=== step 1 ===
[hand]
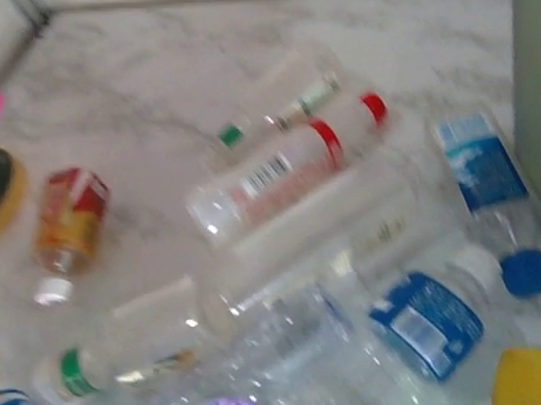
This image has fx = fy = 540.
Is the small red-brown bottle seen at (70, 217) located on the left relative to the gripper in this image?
Yes
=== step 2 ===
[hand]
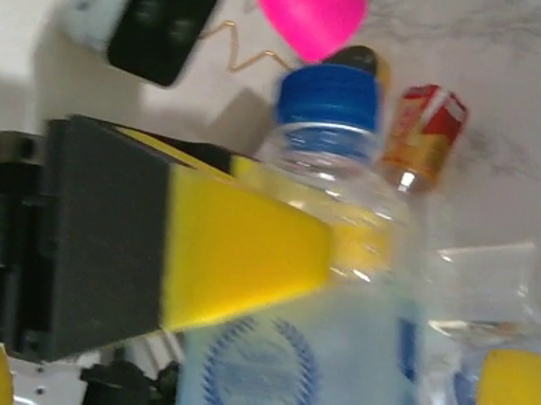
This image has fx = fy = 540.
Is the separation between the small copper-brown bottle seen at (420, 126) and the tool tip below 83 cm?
Yes
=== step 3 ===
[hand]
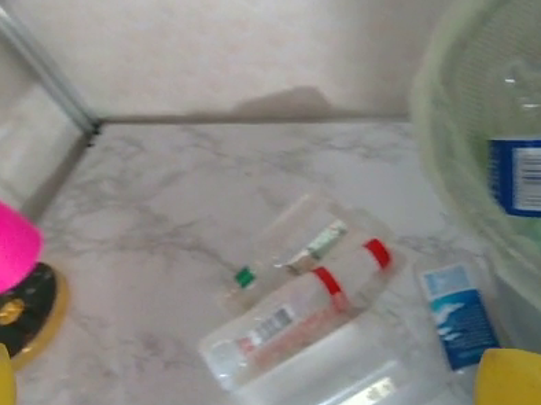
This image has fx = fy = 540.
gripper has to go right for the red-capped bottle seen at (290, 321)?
Yes
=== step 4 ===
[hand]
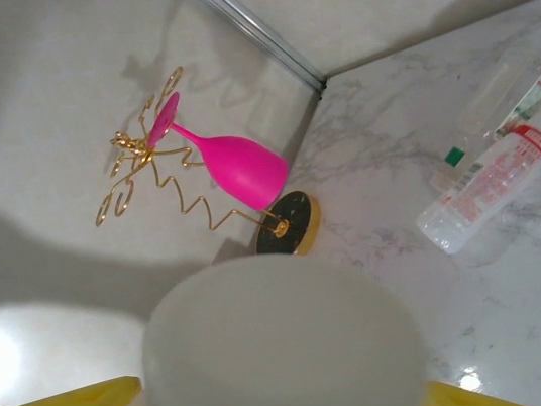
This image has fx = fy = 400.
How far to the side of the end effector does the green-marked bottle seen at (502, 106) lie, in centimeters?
Right by 23.7 cm
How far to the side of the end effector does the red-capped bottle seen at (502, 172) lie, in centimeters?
Right by 21.8 cm
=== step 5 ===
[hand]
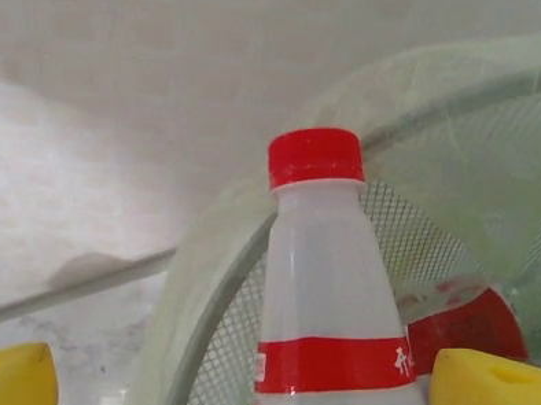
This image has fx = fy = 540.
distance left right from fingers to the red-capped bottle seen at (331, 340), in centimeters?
Right by 2.3 cm
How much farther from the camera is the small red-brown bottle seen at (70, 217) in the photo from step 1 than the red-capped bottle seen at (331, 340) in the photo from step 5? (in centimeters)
36.7 cm
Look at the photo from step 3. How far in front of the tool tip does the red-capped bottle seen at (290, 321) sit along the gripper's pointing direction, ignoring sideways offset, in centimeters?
Around 32.4 cm
